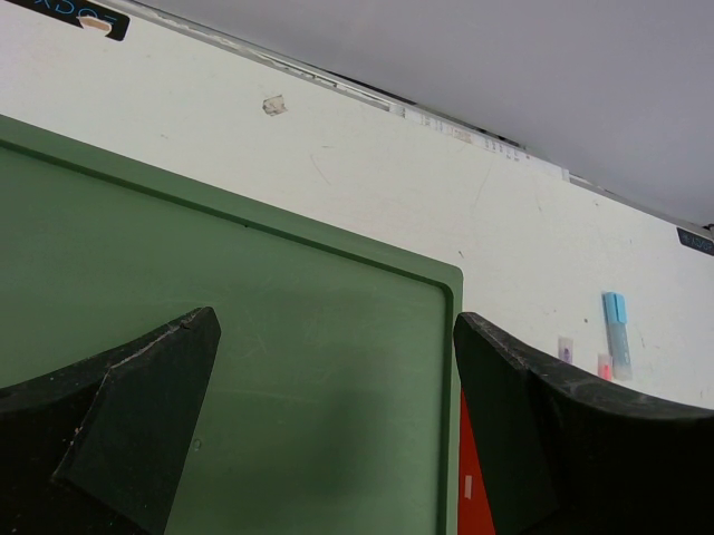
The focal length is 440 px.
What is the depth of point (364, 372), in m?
0.171
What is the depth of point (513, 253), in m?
0.549
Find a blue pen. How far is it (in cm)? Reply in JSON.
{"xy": [616, 314], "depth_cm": 58.0}
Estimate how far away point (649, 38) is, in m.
0.477
